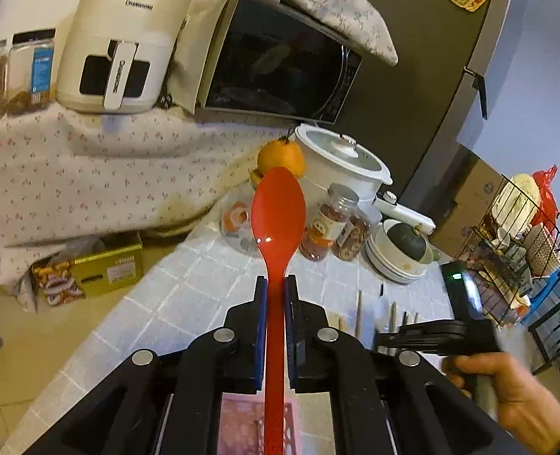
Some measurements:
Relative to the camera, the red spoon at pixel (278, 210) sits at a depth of 0.144m.
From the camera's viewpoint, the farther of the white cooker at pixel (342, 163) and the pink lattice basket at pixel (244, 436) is the white cooker.
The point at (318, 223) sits 0.471m from the camera.
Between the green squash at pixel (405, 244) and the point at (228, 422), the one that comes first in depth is the point at (228, 422).
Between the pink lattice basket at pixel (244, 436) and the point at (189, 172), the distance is 0.539m.
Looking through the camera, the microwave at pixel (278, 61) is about 0.477m away.
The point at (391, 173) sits 0.838m from the camera.
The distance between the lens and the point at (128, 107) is 0.396m.
